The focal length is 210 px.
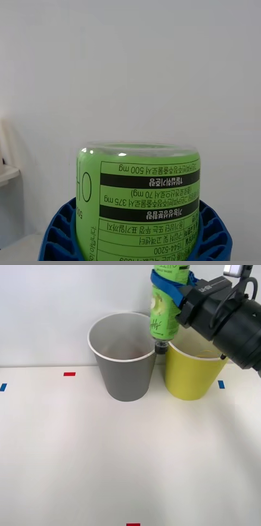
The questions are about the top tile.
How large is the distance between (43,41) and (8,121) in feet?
1.28

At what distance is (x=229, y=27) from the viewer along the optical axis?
0.905 ft

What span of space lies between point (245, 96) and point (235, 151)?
0.08 meters

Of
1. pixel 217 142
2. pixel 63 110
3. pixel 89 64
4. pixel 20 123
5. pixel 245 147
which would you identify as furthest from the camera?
pixel 20 123

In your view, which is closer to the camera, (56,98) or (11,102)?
(56,98)

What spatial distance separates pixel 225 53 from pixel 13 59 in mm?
653

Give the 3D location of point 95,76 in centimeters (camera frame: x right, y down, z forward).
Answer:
(-7.5, -11.6, 45.4)

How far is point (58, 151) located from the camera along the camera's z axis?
0.61 meters

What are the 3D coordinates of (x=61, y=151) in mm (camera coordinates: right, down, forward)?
(-193, 59, 596)

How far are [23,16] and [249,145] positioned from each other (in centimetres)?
65.0

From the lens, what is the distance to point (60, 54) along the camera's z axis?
0.52 meters

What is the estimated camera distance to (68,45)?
19.43 inches

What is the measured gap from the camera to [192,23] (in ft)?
1.00

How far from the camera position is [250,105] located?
0.899 feet

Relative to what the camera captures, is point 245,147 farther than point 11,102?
No

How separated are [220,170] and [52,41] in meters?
0.48

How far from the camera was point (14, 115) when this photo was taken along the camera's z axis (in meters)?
0.76

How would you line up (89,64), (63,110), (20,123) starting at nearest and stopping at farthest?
(89,64), (63,110), (20,123)

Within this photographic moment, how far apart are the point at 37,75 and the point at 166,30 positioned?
1.381 ft

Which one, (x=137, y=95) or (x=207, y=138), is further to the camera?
(x=137, y=95)

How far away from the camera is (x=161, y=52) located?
345 mm

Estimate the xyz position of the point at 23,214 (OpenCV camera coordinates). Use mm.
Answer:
(-447, 354, 887)

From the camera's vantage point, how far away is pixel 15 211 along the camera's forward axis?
95.0cm
